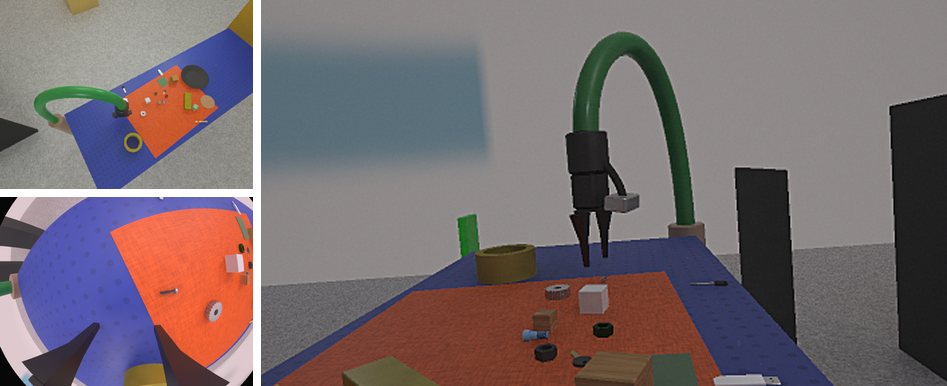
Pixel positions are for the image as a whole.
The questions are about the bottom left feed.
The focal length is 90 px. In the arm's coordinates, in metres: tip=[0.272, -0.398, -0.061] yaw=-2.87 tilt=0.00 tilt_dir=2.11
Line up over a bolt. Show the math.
Bolt: pixel (167, 291)
Going straight down, the gripper lands at: (127, 319)
Gap right in the picture ≈ 0.048 m
Gap up in the picture ≈ 0.039 m
Picture right, in the arm's axes = (cos(yaw), sin(yaw)) = (cos(-2.87), sin(-2.87)) = (-0.963, -0.268)
Picture up, in the arm's axes = (-sin(yaw), cos(yaw)) = (0.268, -0.963)
Move = gap right × picture right + gap up × picture up = 0.048 × (-0.963, -0.268) + 0.039 × (0.268, -0.963) = (-0.036, -0.050) m
Goal = tip + move = (0.272, -0.398) + (-0.036, -0.050) = (0.236, -0.448) m
Length of the move = √((-0.036)² + (-0.050)²) = 0.062 m
Lined up already (within 0.02 m)? 0.062 ≥ 0.02, so no
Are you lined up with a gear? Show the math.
Gear: pixel (211, 309)
Going straight down, the gripper lands at: (127, 319)
Gap right in the picture ≈ 0.126 m
Gap up in the picture ≈ 0.012 m
Picture right, in the arm's axes = (cos(yaw), sin(yaw)) = (cos(-2.87), sin(-2.87)) = (-0.963, -0.268)
Picture up, in the arm's axes = (-sin(yaw), cos(yaw)) = (0.268, -0.963)
Move = gap right × picture right + gap up × picture up = 0.126 × (-0.963, -0.268) + 0.012 × (0.268, -0.963) = (-0.118, -0.045) m
Goal = tip + move = (0.272, -0.398) + (-0.118, -0.045) = (0.154, -0.443) m
Length of the move = √((-0.118)² + (-0.045)²) = 0.126 m
Lined up (within 0.02 m)? 0.126 ≥ 0.02, so no
